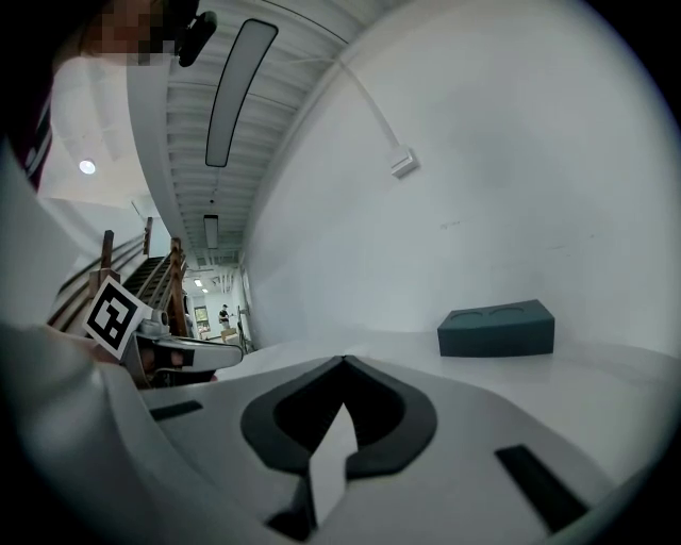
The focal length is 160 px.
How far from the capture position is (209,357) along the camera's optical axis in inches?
5.05

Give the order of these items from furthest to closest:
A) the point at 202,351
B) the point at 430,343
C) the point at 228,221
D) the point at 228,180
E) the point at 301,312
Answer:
the point at 228,221, the point at 228,180, the point at 301,312, the point at 430,343, the point at 202,351

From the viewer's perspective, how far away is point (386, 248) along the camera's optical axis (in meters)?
0.575

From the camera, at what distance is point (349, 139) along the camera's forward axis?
2.104ft

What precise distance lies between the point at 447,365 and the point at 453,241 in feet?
1.073

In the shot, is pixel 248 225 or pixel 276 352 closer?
pixel 276 352

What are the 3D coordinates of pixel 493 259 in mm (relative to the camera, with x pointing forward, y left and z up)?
(326, -386, 41)

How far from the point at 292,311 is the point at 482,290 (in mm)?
1259

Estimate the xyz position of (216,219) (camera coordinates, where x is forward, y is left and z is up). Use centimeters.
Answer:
(180.4, 173.4, 75.8)

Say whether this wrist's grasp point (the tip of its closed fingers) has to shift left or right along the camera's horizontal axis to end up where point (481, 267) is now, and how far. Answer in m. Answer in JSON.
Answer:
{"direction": "right", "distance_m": 0.374}

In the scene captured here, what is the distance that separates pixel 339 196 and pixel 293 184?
595 millimetres

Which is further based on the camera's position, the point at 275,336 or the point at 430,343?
the point at 275,336

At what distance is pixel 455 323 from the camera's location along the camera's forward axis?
320 mm

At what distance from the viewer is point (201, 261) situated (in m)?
3.114

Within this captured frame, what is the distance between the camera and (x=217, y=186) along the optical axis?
5.275 ft

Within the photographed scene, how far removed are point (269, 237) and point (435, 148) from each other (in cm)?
157.0

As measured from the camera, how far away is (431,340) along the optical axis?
41.5 cm

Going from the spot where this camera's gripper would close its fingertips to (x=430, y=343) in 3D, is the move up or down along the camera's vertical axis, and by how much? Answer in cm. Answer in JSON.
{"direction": "down", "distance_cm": 13.7}

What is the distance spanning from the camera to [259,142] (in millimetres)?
1257

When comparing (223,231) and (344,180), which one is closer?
(344,180)

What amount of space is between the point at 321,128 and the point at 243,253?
9.530 feet

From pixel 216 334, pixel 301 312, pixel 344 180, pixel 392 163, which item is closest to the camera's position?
pixel 392 163

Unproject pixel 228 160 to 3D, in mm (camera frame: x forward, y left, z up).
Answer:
(1317, 1263, 1262)

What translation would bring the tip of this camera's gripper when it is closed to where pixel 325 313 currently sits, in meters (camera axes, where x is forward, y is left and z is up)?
(0.817, 0.100, -0.171)

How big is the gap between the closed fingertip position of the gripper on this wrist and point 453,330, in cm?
31.7

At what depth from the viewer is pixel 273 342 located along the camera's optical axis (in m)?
1.869

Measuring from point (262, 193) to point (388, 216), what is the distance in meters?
1.831
